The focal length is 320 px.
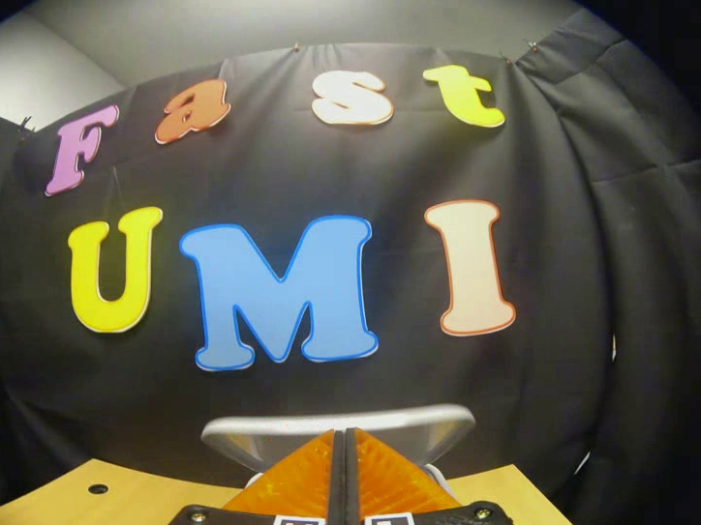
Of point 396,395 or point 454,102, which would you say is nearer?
point 396,395

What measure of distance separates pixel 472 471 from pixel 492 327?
385 mm

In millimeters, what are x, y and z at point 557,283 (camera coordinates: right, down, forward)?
(464, 38, 589)

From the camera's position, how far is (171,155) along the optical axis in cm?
56.2

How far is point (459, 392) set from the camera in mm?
546

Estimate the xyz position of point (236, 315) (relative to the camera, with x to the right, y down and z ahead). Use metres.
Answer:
(-0.203, 0.104, 0.523)

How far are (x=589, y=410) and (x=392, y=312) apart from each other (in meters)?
0.586

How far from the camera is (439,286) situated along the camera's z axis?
1.908 ft

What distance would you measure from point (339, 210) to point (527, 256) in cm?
41.7

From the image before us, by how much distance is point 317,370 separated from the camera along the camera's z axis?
53.0cm

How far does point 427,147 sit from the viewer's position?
0.642 metres

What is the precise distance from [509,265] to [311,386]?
490 mm

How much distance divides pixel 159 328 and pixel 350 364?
0.379m

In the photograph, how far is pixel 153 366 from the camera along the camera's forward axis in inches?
19.41

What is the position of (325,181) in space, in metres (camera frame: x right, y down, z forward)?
(-0.047, -0.182, 0.592)

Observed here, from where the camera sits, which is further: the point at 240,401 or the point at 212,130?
the point at 212,130

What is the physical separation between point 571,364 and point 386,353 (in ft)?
1.463

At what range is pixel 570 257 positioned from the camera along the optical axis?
0.598 metres

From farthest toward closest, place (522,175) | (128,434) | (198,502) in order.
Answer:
1. (522,175)
2. (128,434)
3. (198,502)

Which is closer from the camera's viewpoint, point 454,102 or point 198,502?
point 198,502

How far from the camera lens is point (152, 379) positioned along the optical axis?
1.605 feet

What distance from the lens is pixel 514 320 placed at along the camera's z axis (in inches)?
22.82

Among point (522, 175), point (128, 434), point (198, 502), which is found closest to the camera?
point (198, 502)
